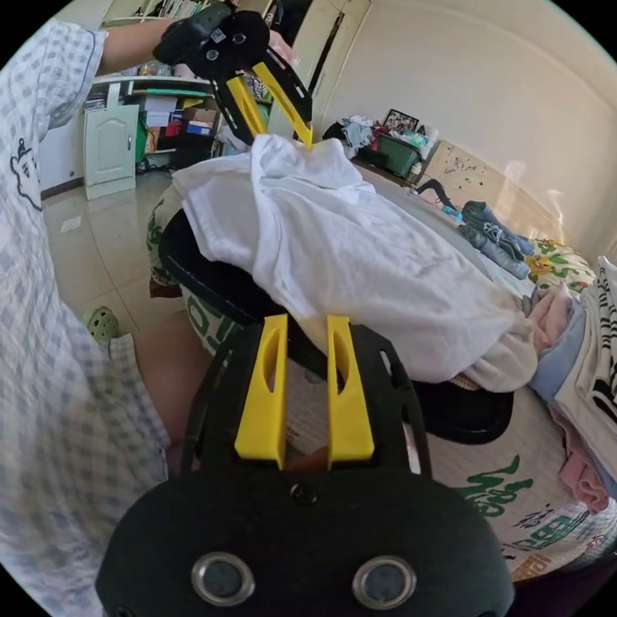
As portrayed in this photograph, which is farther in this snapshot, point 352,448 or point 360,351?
point 360,351

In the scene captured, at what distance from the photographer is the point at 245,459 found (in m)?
0.056

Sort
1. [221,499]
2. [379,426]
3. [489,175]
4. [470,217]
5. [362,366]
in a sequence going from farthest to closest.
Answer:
[489,175] → [470,217] → [362,366] → [379,426] → [221,499]

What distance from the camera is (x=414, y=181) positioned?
218.1cm

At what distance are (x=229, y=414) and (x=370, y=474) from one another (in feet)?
0.156

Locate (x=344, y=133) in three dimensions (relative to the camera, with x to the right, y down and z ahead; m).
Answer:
(0.374, -1.873, 1.980)

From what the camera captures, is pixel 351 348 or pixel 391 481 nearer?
pixel 391 481

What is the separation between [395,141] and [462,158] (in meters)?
0.814

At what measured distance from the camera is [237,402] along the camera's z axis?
0.233 feet

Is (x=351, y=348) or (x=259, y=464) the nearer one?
(x=259, y=464)

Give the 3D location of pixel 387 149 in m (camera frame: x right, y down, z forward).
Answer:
(0.856, -1.762, 2.047)

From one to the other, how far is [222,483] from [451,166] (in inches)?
120.06

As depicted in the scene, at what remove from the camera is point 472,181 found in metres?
1.892

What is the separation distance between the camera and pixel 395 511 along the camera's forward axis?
3.6cm

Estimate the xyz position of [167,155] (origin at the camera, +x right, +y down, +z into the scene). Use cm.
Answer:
(-164.6, -181.6, 197.5)

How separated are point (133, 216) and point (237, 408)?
1836 mm

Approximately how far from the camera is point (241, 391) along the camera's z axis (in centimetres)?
7.5

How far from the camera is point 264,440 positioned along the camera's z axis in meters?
0.060

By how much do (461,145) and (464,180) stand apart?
454 mm

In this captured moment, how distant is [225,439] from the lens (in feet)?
0.194

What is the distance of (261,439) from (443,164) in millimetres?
3034

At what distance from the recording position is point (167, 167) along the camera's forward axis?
204.7cm

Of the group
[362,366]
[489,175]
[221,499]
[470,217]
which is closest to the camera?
[221,499]
